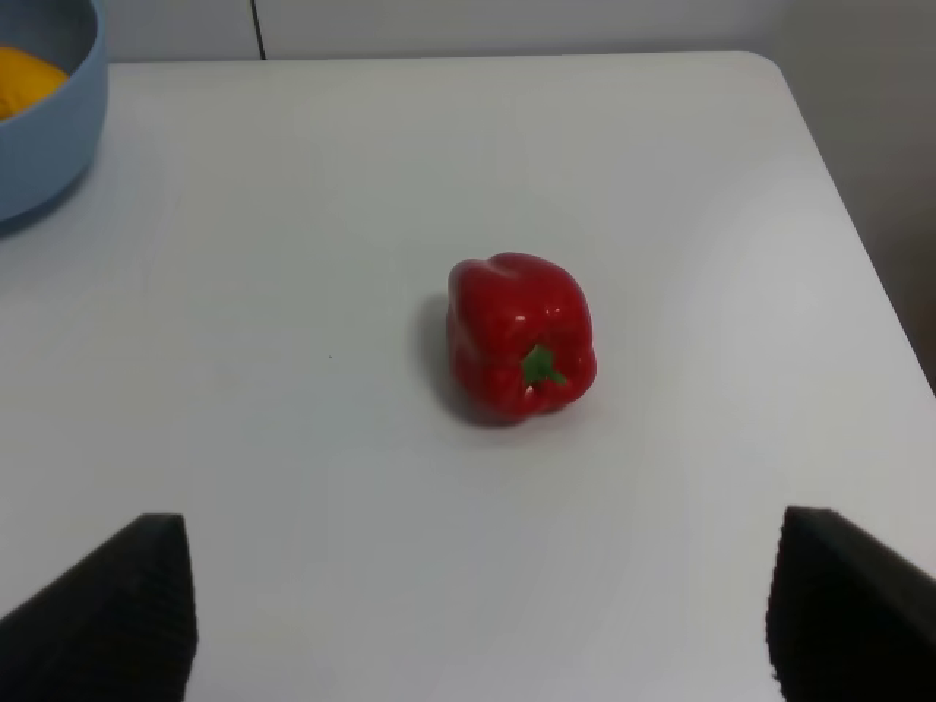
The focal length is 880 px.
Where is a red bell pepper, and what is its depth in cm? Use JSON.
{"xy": [522, 334], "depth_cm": 43.1}
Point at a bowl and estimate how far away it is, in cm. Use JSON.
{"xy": [51, 139], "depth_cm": 49.3}
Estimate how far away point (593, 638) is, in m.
0.39
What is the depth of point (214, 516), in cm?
43.0
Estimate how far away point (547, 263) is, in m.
0.46
